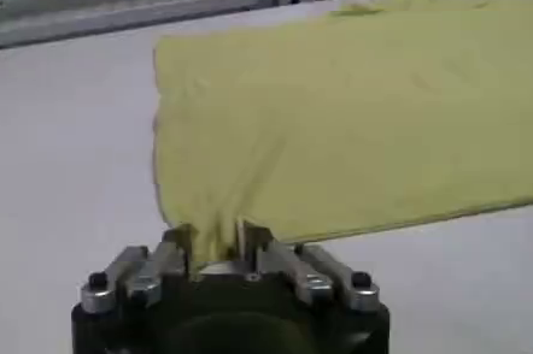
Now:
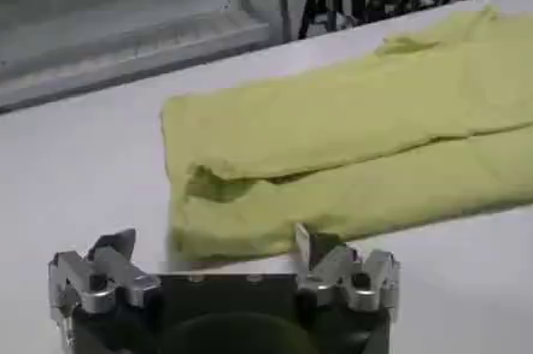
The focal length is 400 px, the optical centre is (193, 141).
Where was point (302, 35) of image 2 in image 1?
[293, 4]
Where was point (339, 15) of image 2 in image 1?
out of view
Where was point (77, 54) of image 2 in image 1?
[74, 2]
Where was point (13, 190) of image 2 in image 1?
[14, 109]
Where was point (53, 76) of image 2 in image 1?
[50, 20]
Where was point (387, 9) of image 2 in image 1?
out of view
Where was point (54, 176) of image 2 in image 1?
[49, 100]
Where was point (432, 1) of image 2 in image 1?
out of view
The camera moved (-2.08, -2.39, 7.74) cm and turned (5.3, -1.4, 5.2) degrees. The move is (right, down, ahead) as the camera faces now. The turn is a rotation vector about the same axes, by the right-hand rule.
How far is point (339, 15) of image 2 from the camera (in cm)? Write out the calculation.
In image 1: out of view, so can't triangulate
Depth ≈ 114.9 cm
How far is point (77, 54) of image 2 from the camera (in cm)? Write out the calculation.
In image 1: (74, 2)
Lens distortion: small
With the camera's turn undone = (74, 2) rotated by (-5.3, 1.4, -5.2) degrees = (77, 53)
Shift in y = 53 - 54 = -1 px, too small to triangulate
Depth ≈ 123.5 cm
